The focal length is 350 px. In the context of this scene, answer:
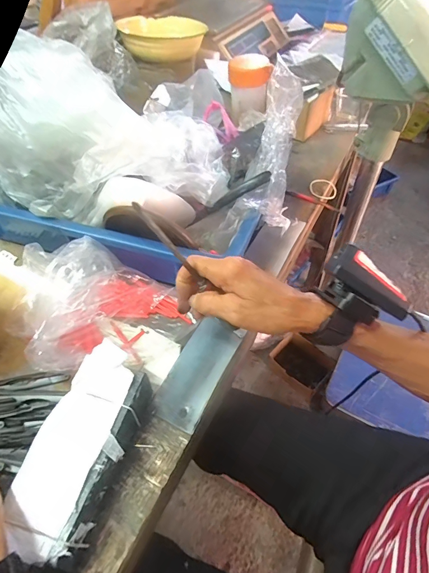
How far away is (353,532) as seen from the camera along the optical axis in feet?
1.18

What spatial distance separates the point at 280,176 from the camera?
16.41 inches

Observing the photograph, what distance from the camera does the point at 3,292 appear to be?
1.496ft

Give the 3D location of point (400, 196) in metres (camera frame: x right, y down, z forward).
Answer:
(0.835, -0.404, 1.582)

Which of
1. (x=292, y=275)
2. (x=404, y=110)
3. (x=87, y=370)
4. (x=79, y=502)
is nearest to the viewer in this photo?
(x=79, y=502)

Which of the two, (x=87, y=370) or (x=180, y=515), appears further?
(x=180, y=515)

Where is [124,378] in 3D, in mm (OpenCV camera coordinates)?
(-82, 84, 321)

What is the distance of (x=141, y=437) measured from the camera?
13.15 inches

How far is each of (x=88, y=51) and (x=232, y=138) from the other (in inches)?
13.93

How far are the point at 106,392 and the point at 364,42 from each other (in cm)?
49.3

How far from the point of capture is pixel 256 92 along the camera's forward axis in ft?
1.99

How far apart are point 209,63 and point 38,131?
61.0 centimetres

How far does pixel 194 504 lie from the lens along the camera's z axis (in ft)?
2.75

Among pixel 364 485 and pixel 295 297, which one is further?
pixel 364 485

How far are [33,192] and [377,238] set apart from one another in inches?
51.64

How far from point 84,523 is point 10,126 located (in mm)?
363

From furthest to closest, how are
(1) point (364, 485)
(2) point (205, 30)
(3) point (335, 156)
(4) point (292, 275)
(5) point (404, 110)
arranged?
(4) point (292, 275)
(2) point (205, 30)
(3) point (335, 156)
(5) point (404, 110)
(1) point (364, 485)

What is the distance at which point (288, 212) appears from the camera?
0.53 m

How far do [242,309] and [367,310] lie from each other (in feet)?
0.32

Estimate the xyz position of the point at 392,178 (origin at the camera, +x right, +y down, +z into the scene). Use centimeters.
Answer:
(81.1, -49.0, 160.0)

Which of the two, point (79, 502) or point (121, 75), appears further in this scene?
point (121, 75)

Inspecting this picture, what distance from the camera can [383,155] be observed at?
23.24 inches

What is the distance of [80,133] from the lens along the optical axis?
0.33m
